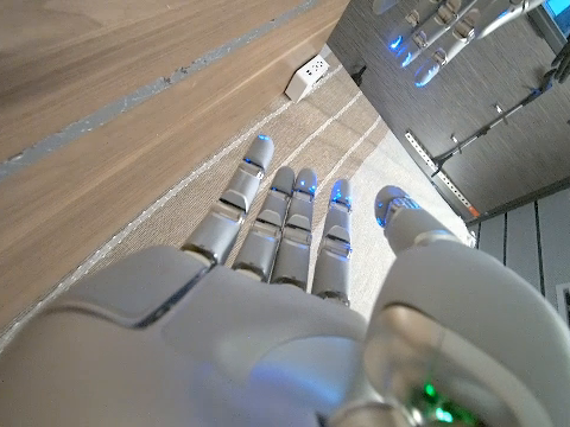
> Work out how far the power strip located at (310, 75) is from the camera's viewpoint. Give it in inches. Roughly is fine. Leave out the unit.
29
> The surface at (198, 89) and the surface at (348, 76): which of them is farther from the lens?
surface at (348, 76)
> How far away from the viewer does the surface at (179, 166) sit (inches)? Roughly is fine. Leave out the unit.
20
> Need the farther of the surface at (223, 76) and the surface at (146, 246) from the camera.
surface at (146, 246)
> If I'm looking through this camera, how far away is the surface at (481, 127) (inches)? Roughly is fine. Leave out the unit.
67
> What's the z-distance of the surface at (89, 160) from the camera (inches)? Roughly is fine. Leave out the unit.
11
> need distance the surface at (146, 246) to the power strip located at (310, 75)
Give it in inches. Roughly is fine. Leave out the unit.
22
